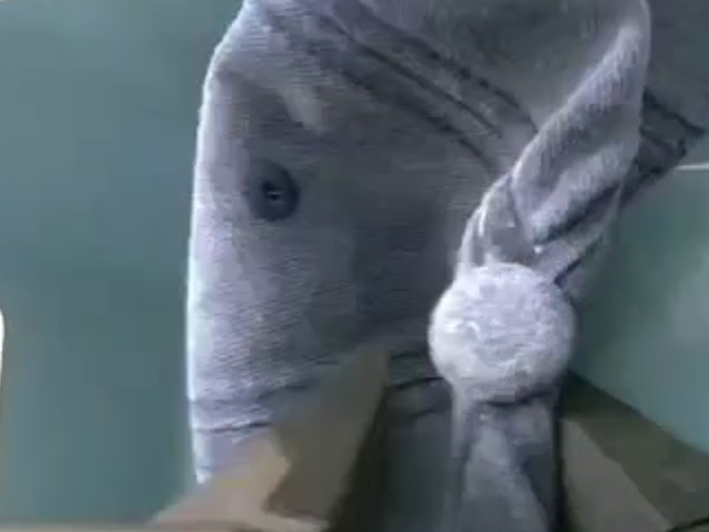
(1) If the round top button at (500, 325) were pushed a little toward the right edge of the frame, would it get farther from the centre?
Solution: yes
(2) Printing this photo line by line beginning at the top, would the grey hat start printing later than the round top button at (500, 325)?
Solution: no
